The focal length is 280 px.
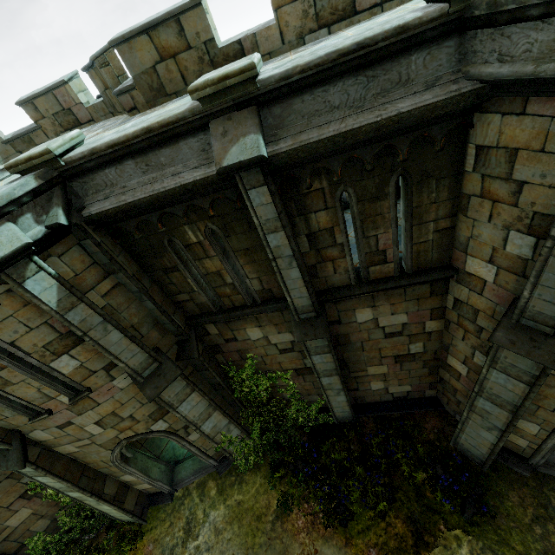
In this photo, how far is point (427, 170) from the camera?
4719 millimetres

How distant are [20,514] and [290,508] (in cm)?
882

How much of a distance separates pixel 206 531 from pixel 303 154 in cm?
1168

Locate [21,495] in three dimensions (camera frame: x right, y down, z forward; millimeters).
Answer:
(-8224, 7000, 8906)

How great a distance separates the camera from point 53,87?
9.54 meters

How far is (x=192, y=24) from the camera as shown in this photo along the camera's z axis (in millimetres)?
6160

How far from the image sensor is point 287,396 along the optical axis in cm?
990

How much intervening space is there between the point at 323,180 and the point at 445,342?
585 centimetres

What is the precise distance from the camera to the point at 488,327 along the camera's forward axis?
6.06 metres

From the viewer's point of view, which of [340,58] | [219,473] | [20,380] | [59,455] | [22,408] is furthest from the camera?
[219,473]

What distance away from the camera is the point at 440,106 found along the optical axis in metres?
3.79

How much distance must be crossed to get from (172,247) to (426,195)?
5.17 m

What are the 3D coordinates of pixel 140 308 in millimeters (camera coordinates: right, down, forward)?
(-3309, 746, 6723)

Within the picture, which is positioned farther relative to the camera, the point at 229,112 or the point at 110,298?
the point at 110,298

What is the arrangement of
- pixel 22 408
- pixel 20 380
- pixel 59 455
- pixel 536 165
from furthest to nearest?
pixel 59 455
pixel 22 408
pixel 20 380
pixel 536 165

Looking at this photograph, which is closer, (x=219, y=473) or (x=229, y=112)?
(x=229, y=112)

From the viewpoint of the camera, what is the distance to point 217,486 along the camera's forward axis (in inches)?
393

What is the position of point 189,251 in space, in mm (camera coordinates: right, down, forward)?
(-1933, -581, 6094)

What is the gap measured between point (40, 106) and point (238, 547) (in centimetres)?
1634

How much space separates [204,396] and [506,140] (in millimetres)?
8626

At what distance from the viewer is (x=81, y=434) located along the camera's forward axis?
24.0 feet

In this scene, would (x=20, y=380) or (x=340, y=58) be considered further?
(x=20, y=380)

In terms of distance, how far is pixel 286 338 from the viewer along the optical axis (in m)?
8.03
